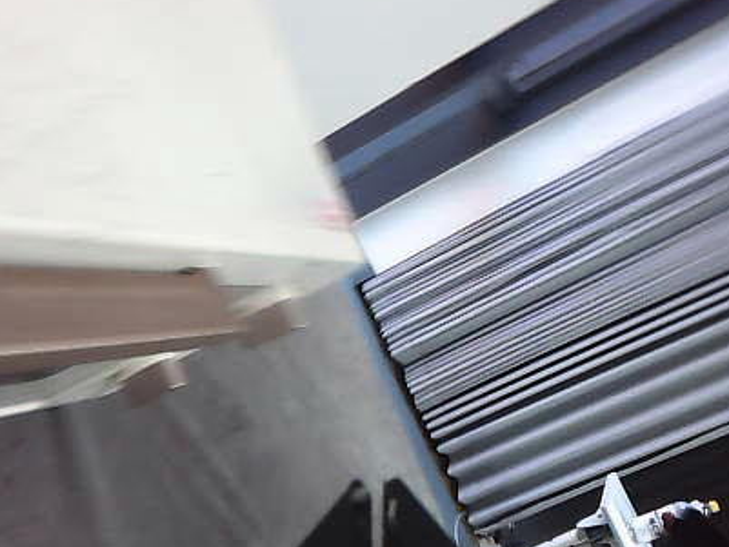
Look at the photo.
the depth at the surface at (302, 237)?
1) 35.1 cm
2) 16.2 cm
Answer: 1
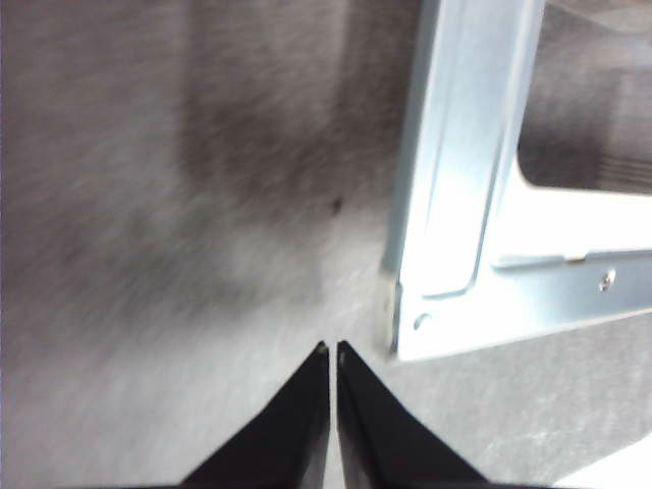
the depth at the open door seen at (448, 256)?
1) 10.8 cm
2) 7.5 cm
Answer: 1
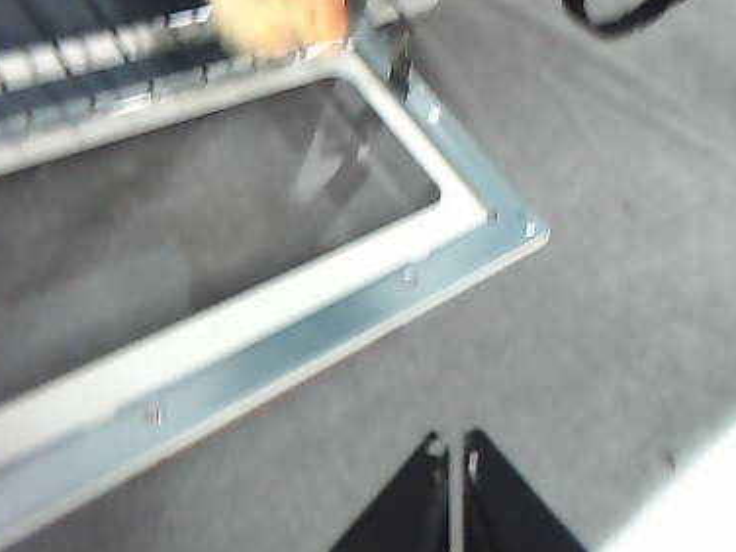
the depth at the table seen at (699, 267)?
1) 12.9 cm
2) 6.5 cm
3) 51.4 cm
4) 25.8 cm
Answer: 3
